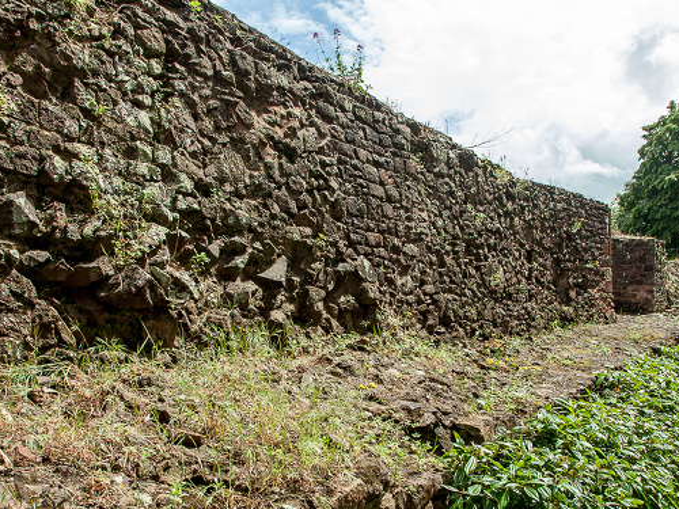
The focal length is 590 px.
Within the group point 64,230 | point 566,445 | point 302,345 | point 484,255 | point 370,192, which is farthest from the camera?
point 484,255

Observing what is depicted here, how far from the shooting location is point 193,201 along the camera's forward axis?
14.5 feet

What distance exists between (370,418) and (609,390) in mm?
3628

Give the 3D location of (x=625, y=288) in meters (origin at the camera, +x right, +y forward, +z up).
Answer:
(7.82, 16.30, -0.93)

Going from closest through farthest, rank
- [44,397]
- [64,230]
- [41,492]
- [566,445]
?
[41,492] < [44,397] < [64,230] < [566,445]

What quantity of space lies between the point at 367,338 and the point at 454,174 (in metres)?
3.11

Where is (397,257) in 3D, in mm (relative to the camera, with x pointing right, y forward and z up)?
(643, 6634, -30)

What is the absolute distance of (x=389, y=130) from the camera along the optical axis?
6914mm

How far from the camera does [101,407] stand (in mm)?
3060

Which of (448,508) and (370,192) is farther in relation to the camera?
(370,192)

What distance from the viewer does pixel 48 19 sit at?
3665mm

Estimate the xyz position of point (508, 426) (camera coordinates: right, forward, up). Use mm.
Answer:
(1236, 4353, -1261)

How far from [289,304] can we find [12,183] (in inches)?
99.2

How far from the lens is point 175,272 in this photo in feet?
13.8

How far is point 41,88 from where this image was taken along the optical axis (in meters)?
3.61

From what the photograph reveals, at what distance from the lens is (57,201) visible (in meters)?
3.61

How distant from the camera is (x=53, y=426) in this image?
2.69 metres

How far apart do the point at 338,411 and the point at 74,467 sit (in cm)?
164

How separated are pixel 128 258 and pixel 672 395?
5767 millimetres

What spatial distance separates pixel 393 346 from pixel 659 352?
17.9 ft

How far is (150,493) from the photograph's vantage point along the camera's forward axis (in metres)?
2.47

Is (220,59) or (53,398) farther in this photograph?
(220,59)
